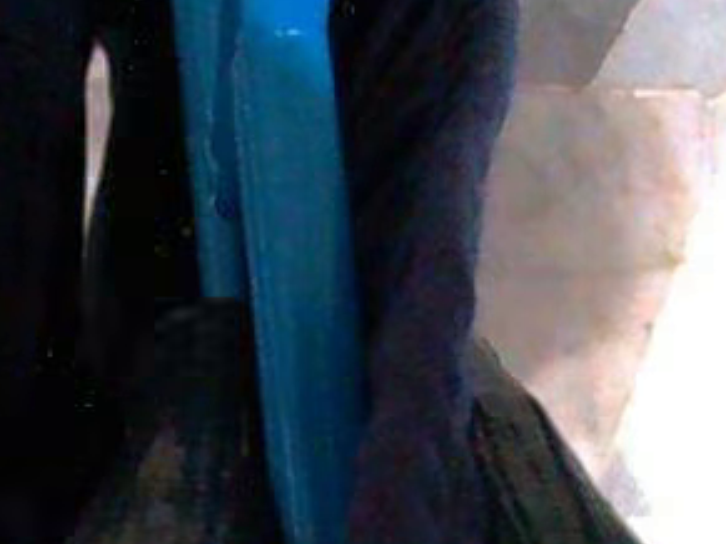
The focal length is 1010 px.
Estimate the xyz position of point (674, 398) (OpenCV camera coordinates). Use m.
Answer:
(0.237, 0.099, 0.809)

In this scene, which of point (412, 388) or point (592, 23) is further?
point (592, 23)

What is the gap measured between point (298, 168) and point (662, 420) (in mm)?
775

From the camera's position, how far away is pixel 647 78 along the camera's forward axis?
81.0 cm

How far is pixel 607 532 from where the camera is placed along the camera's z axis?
0.226 ft

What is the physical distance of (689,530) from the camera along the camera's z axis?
810 mm

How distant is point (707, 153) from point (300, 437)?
810 mm

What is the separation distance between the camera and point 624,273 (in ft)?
2.616

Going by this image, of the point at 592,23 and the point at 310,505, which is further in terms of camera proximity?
the point at 592,23

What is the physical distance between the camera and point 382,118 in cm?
9.0

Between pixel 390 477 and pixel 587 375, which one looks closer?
pixel 390 477

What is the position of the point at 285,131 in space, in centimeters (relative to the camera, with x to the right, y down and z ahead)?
(-0.6, -1.0, 7.6)

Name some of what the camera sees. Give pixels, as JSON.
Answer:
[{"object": "blue hanger", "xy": [270, 111]}]

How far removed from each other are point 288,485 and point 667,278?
778 mm

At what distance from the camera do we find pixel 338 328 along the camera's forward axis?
0.073 meters

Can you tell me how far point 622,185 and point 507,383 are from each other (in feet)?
2.456

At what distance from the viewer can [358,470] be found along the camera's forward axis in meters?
0.068

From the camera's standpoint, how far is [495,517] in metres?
0.068
